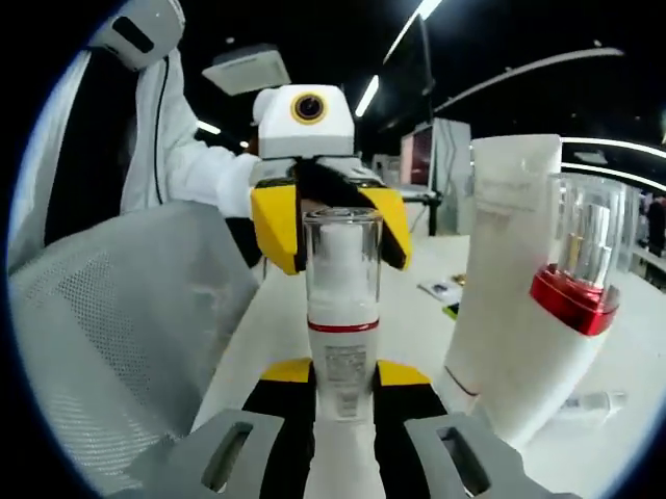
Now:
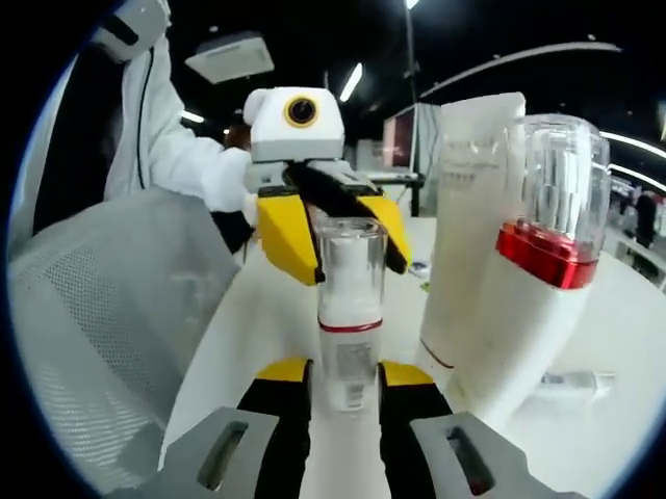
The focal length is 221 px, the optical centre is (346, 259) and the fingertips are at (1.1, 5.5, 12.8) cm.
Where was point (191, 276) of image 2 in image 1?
[208, 289]
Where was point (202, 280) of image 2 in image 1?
[218, 292]
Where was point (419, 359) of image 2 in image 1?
[442, 384]
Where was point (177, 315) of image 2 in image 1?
[193, 327]
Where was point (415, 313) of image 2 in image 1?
[441, 342]
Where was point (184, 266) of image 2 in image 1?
[200, 277]
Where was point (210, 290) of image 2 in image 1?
[226, 302]
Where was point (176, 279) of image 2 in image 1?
[192, 291]
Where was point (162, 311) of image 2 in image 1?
[178, 322]
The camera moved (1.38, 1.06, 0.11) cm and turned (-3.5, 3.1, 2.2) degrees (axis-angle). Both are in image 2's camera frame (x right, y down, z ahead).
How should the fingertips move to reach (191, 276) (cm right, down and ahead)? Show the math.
In image 1: (208, 289)
Lens distortion: too large to triangulate
Depth ≈ 24.6 cm
Right of the camera ≈ -21.1 cm
Down from the camera ≈ 2.2 cm
From the fingertips = (right, down, depth) - fingertips = (-21.1, 2.2, 24.6) - (1.1, 5.5, 12.8) = (-22.2, -3.3, 11.8) cm
Would closing now pinch that exact spot? no
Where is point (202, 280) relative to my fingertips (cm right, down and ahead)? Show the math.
In image 1: (218, 292)
Lens distortion: too large to triangulate
Depth ≈ 26.0 cm
Right of the camera ≈ -20.3 cm
Down from the camera ≈ 2.9 cm
From the fingertips = (right, down, depth) - fingertips = (-20.3, 2.9, 26.0) - (1.1, 5.5, 12.8) = (-21.4, -2.6, 13.2) cm
Would closing now pinch that exact spot? no
